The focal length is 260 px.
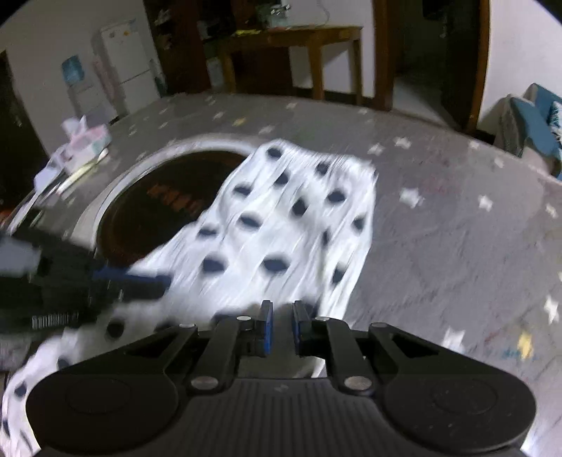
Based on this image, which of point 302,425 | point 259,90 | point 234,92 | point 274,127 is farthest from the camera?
point 259,90

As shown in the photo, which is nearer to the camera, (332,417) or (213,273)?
(332,417)

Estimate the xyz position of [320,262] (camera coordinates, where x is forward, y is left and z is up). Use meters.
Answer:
(0.188, -0.028, -0.013)

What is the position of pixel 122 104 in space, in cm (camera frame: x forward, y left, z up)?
(252.5, 203.0, 178.0)

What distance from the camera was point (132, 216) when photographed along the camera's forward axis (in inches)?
11.75

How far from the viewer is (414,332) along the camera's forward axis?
0.16 m

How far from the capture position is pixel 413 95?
2235 millimetres

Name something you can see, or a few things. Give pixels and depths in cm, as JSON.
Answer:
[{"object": "tissue pack", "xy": [87, 139], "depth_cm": 40.7}, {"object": "grey star-print table", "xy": [457, 228], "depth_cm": 21.4}]

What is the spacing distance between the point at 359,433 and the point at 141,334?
0.618 ft

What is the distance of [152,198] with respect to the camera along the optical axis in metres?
0.32

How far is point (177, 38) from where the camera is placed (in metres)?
2.50

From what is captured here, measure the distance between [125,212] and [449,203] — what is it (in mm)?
396

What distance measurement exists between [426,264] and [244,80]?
2.97m

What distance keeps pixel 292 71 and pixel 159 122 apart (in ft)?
6.77

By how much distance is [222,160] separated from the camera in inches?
13.71

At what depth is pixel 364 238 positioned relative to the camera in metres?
0.21

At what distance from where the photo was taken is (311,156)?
0.28 metres

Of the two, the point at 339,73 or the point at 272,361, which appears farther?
the point at 339,73
